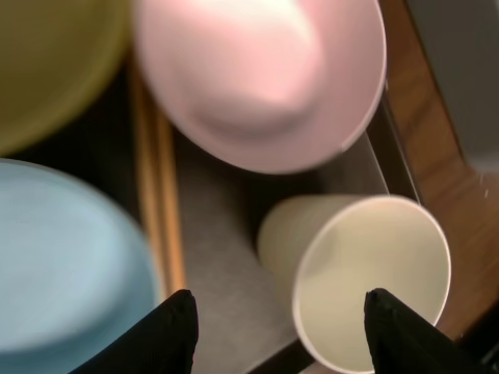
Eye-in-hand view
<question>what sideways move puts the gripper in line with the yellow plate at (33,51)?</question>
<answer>Left by 11.6 centimeters.</answer>
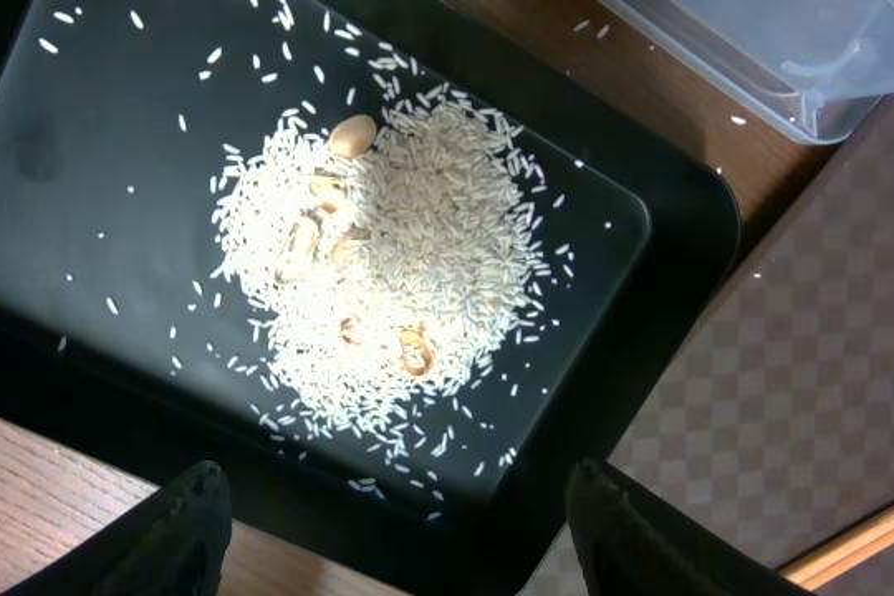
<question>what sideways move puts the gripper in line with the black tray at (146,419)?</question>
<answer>Left by 9.7 centimeters.</answer>
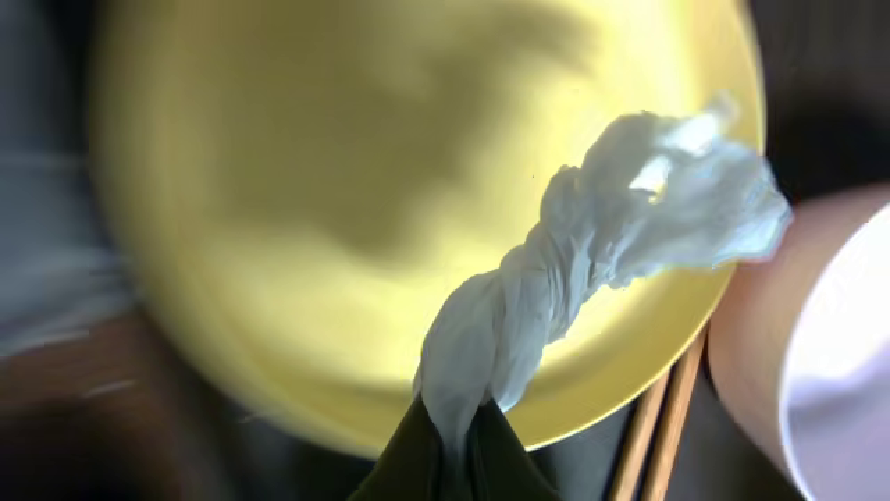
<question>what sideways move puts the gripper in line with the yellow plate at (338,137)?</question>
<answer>Left by 3.4 centimeters.</answer>
